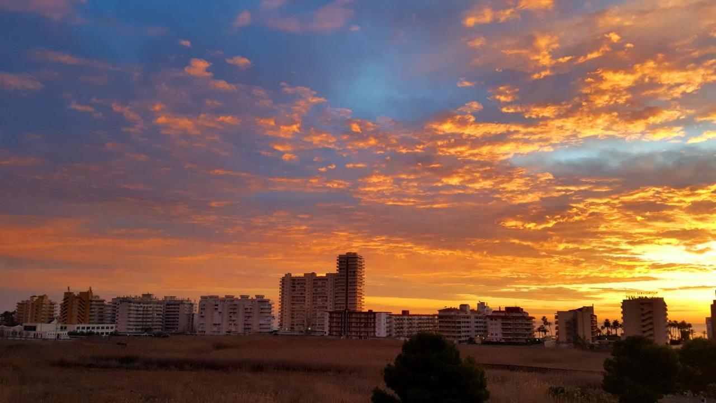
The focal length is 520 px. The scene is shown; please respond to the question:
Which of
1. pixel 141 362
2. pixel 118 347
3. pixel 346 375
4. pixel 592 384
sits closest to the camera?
pixel 592 384

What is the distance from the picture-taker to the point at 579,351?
255 feet

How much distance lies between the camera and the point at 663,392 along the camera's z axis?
22203 millimetres

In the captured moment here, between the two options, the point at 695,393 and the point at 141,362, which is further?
the point at 141,362

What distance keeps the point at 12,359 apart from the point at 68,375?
27.2ft

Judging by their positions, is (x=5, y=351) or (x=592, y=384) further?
(x=5, y=351)

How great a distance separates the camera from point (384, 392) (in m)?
14.6

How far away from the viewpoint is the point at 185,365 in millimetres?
49250

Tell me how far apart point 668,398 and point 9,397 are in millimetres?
35143

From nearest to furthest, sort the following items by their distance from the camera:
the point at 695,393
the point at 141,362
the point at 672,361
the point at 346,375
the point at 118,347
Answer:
the point at 672,361 → the point at 695,393 → the point at 346,375 → the point at 141,362 → the point at 118,347

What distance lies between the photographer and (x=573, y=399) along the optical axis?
2623 cm

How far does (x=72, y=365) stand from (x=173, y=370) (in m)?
10.6

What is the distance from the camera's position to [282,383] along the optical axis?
35312 millimetres

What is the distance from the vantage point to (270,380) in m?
37.3

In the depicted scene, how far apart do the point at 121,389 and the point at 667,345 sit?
29.5 metres

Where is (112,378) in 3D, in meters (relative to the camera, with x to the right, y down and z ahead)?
(-17.55, 12.67, 37.31)

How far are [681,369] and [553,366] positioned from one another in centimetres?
3225

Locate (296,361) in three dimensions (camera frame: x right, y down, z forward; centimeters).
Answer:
(-583, 1511, 4916)

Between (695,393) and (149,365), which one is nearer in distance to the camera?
(695,393)

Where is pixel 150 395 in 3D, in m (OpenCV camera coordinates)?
(-11.28, 10.55, 28.39)

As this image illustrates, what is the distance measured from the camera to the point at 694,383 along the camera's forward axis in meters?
26.3

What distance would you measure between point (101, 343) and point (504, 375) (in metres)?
59.4

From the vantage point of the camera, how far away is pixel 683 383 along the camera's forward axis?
86.4 ft
